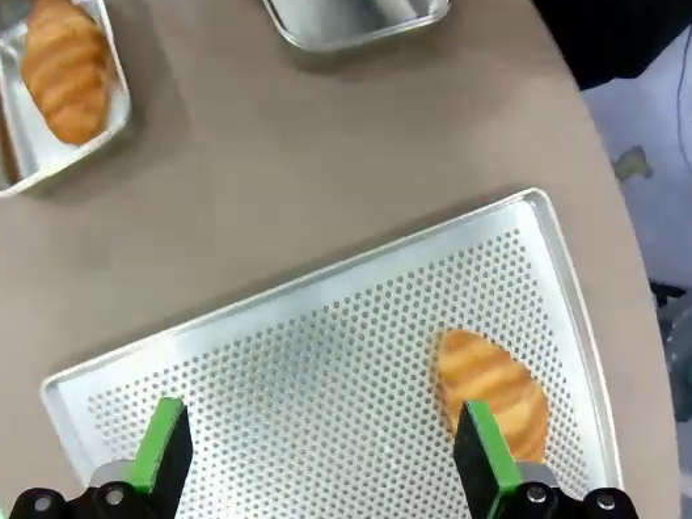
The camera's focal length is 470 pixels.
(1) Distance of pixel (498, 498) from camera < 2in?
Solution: No.
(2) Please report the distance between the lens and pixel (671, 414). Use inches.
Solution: 14.1in.
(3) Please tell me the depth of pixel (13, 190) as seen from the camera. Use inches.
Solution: 9.9in.
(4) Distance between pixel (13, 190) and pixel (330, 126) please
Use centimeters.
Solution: 22.5cm.
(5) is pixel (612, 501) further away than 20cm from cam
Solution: No.
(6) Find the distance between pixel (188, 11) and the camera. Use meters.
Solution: 0.328m.
